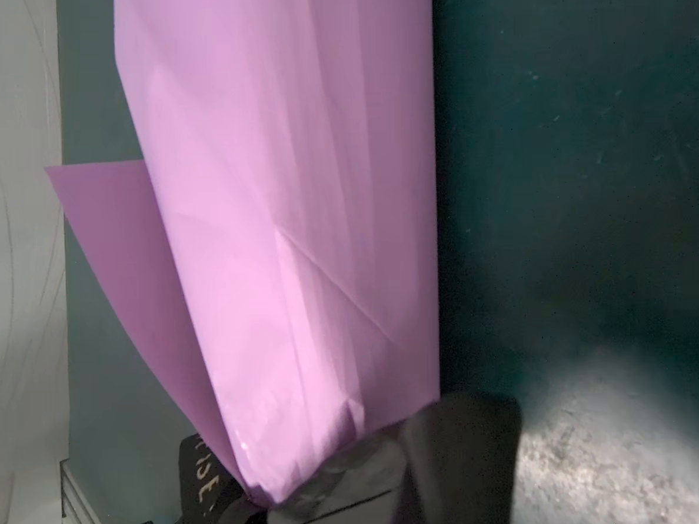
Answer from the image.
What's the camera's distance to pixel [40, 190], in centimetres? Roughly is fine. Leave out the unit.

63

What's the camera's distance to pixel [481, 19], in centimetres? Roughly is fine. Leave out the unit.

13

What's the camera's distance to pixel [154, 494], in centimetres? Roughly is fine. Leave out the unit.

42

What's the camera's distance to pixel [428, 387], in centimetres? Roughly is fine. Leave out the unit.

14

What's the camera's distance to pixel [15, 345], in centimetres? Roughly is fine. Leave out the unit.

64

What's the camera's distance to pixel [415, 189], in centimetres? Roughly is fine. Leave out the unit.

13

